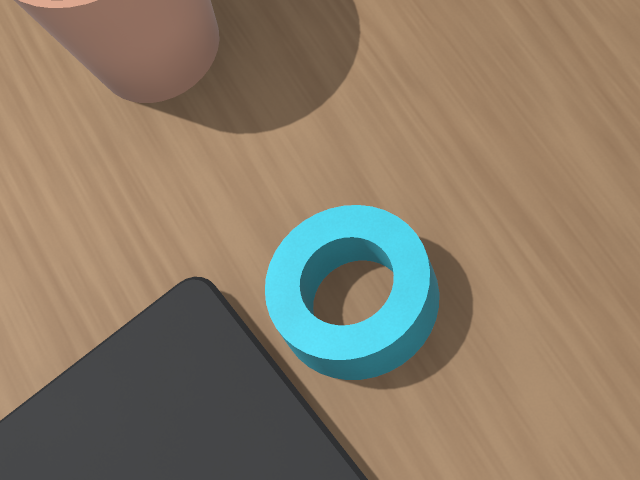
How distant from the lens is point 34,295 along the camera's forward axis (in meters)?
0.540

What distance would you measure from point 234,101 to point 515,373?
153mm

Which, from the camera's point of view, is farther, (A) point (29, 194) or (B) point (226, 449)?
(A) point (29, 194)

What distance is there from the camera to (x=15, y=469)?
1.633 feet

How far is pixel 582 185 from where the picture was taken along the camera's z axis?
0.507 meters

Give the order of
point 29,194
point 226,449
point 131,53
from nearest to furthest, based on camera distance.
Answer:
point 226,449, point 131,53, point 29,194

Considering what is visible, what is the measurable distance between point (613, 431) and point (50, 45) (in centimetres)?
27.1

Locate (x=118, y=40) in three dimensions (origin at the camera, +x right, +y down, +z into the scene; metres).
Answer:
(-0.070, -0.069, 0.514)

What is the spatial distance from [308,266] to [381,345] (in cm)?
4.1

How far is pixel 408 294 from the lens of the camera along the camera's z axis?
48.3 centimetres

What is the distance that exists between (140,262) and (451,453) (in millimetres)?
136

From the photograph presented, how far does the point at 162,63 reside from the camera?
21.18 inches

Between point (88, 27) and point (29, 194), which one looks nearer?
point (88, 27)

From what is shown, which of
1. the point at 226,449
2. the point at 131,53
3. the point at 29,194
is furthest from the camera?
the point at 29,194

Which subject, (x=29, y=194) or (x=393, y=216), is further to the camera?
(x=29, y=194)

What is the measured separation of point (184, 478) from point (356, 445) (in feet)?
0.188

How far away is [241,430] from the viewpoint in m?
0.484

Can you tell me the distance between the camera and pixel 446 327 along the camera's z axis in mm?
496

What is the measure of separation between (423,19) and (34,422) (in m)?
0.204

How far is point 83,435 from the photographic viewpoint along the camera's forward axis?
0.497m

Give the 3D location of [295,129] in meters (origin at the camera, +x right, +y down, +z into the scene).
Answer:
(-0.009, -0.041, 0.544)

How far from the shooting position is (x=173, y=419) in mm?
492

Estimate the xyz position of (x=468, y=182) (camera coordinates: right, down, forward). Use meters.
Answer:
(0.052, -0.020, 0.517)
